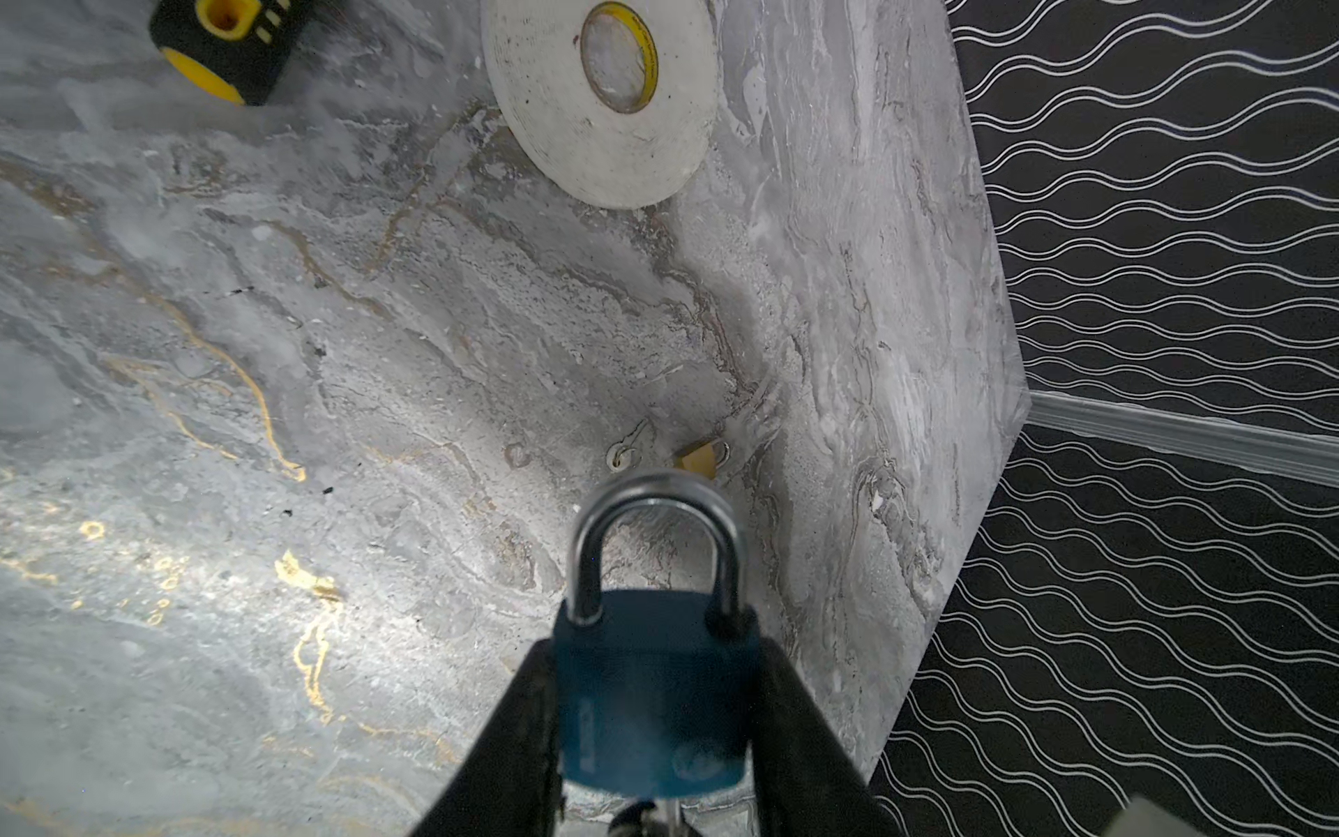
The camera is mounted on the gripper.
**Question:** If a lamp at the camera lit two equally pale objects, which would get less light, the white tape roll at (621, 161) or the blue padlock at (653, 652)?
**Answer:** The white tape roll.

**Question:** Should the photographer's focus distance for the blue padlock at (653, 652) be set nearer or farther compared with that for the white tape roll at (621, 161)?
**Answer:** Nearer.

